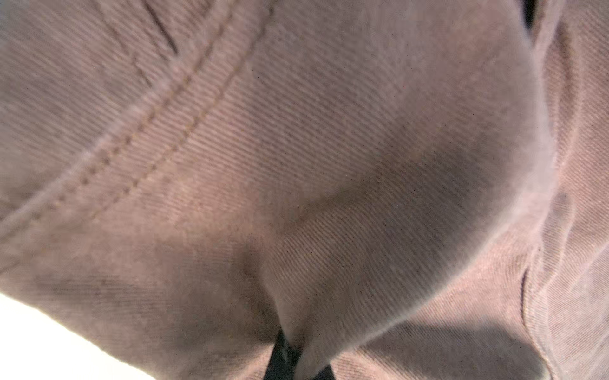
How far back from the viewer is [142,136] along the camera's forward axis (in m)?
0.05

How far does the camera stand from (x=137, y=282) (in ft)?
0.23

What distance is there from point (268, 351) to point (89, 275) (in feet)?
0.23

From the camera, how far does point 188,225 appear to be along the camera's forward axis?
0.221 ft

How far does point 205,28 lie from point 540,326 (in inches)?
7.40

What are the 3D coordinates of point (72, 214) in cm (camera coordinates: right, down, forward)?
(-5.9, 0.2, 5.6)

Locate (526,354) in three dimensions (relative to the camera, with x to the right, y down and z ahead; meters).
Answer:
(0.120, 0.071, 0.110)

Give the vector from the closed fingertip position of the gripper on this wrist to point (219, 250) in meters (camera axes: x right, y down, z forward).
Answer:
(-0.027, -0.036, -0.018)

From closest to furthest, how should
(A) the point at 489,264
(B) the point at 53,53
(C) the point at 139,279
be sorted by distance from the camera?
(B) the point at 53,53 < (C) the point at 139,279 < (A) the point at 489,264

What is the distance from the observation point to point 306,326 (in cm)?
7.8

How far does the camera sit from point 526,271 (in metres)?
0.10

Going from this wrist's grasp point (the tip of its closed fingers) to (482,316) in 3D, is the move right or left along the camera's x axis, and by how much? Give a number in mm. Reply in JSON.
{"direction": "right", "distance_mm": 91}

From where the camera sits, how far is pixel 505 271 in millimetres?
97

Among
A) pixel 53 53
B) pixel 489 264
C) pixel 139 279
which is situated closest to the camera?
pixel 53 53

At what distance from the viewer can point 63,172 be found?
0.05 m

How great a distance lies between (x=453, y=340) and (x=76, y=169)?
15.6cm

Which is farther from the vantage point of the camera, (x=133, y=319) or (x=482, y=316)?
(x=482, y=316)

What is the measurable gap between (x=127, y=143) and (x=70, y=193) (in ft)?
0.06

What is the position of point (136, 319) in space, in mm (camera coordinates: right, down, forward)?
(-54, 36, 72)

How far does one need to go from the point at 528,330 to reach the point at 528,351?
12 mm

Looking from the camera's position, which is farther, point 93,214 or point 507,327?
point 507,327

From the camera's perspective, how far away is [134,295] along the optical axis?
0.229 feet

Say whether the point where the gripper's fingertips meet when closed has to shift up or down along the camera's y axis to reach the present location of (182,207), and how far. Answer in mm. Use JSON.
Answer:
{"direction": "up", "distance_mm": 51}

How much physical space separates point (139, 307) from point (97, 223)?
0.03m

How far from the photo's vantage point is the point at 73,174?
0.05 m

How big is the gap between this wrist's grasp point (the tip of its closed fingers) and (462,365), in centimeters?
8.6
